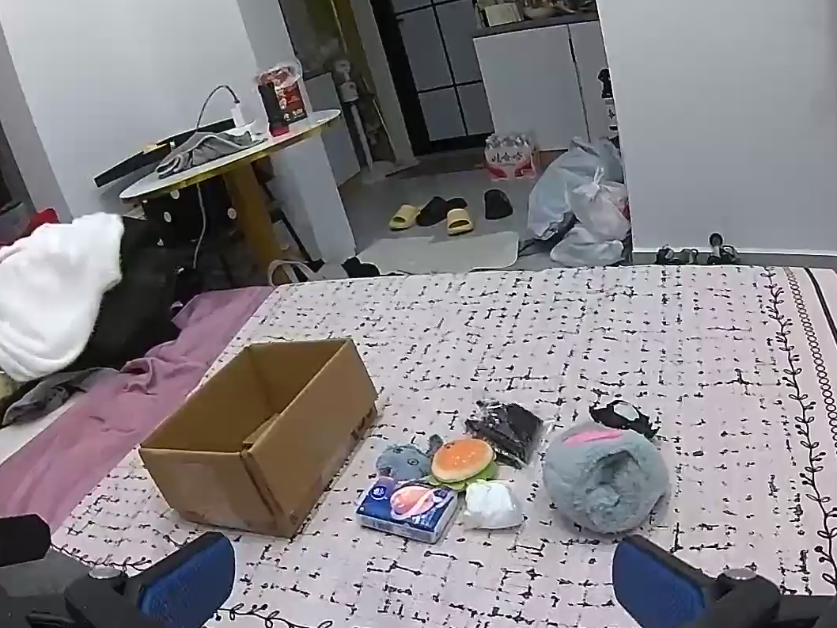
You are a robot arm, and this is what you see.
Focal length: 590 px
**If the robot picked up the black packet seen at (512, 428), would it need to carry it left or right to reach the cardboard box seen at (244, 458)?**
Left.

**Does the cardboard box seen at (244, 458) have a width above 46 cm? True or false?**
False.

